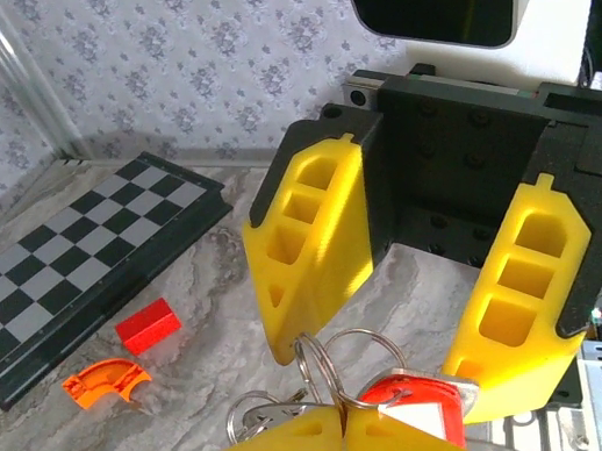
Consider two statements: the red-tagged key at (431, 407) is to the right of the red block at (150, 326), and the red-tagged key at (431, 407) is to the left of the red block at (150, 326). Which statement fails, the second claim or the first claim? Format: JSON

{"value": "the second claim"}

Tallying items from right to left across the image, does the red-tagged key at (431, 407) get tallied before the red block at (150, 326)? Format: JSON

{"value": "yes"}

